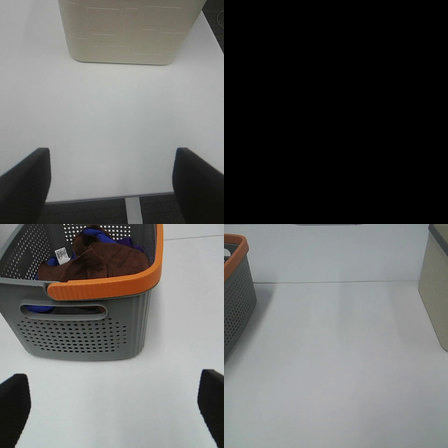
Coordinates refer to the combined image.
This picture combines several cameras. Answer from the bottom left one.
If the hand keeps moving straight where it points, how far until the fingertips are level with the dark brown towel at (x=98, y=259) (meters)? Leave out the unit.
0.370

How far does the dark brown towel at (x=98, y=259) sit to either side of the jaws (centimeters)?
2.4 to the left

